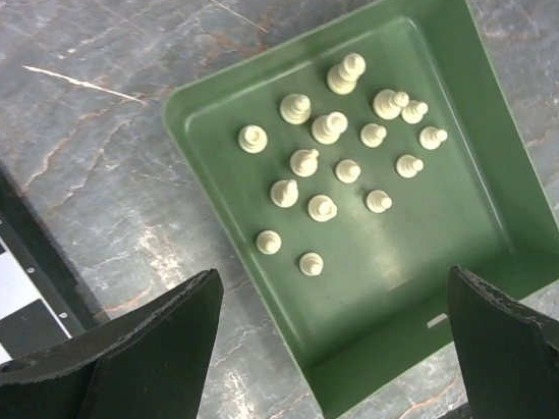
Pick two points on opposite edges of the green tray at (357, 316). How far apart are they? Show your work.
Physical span ≈ 19.4 cm
Edges: (243, 261), (510, 115)
Apparent span = √((510 - 243)² + (261 - 115)²) = 304 px
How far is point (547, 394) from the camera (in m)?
0.079
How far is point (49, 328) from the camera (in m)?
0.256
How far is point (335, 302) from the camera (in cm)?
31.0
